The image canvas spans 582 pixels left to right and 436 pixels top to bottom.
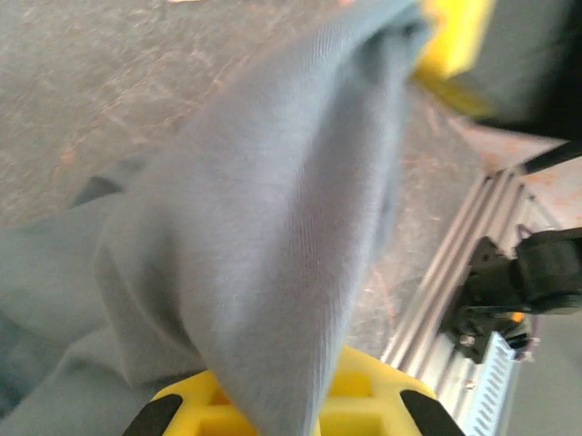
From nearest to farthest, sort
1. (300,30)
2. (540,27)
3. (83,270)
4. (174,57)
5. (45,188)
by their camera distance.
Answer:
(540,27) < (83,270) < (45,188) < (174,57) < (300,30)

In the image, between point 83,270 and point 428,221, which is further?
point 428,221

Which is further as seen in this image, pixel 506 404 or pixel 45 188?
pixel 506 404

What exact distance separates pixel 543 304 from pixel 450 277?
0.375 ft

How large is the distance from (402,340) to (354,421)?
0.38 meters

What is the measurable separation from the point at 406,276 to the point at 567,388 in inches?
12.19

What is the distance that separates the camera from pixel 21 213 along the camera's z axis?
11.14 inches

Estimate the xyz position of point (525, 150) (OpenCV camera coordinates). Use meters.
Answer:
(0.439, -0.126, 0.652)

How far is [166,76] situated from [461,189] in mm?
475

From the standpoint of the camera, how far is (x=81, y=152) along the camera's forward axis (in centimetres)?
32.5

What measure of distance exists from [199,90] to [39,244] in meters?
0.24

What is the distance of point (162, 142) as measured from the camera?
1.204ft

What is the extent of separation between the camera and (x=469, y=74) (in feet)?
0.46

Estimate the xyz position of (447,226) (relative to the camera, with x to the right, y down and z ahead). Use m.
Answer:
(0.239, 0.012, 0.529)

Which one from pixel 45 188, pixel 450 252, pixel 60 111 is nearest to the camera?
pixel 45 188

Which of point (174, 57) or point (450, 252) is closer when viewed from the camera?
point (174, 57)

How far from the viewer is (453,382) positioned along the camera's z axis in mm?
415

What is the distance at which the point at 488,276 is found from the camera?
0.46 metres

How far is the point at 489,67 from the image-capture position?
0.14 meters

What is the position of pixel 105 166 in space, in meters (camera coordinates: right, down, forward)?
(-0.168, -0.048, 0.329)

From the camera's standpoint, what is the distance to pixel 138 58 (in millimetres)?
395

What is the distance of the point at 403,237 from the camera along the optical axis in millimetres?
474

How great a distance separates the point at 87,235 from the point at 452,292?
435 mm
